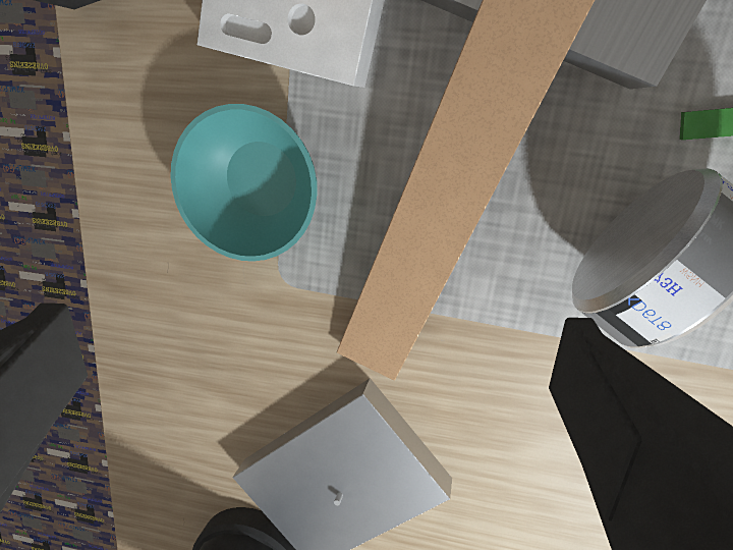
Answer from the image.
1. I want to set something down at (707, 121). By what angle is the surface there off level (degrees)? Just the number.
0
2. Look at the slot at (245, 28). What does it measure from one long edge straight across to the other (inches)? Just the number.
0.4
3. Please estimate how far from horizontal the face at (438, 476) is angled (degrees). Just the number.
89
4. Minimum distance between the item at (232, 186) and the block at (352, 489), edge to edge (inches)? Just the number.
4.0
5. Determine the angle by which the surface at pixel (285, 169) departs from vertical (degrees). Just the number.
90
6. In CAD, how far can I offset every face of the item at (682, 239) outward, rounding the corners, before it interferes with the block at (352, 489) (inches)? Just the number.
5.4
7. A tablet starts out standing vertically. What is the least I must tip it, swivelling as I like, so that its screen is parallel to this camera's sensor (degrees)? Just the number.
69
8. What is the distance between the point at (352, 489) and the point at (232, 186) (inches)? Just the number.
8.4
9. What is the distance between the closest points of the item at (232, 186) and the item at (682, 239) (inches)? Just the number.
5.6
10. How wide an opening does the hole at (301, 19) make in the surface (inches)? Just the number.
0.6
